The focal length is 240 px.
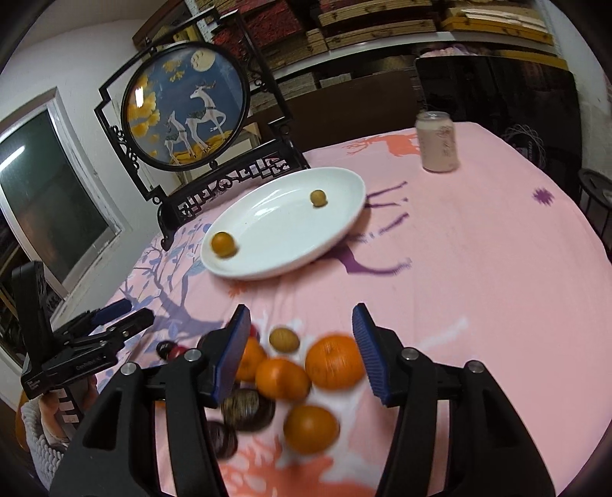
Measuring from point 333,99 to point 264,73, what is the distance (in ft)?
2.285

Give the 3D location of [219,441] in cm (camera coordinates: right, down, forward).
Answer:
(-6.4, 14.7, 12.6)

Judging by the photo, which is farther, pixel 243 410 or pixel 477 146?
pixel 477 146

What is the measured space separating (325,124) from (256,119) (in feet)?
1.236

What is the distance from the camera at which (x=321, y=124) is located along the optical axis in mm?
1036

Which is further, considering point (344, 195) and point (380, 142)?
point (380, 142)

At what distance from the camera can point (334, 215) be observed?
31.5 cm

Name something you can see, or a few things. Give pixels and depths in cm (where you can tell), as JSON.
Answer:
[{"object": "white woven basket", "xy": [38, 439]}, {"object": "plate", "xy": [336, 237], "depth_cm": 23.9}]

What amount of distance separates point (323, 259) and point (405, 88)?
1.000 m

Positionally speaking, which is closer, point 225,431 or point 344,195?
point 225,431

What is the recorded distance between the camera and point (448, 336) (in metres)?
0.144

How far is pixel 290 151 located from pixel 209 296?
338mm

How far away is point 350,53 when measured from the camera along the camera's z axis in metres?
0.776

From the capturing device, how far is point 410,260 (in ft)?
0.708

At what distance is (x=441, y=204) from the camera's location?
25.4cm

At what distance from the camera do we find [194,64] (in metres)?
0.340

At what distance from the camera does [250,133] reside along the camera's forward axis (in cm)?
113.2

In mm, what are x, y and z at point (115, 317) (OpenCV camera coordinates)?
(-230, 83, 212)
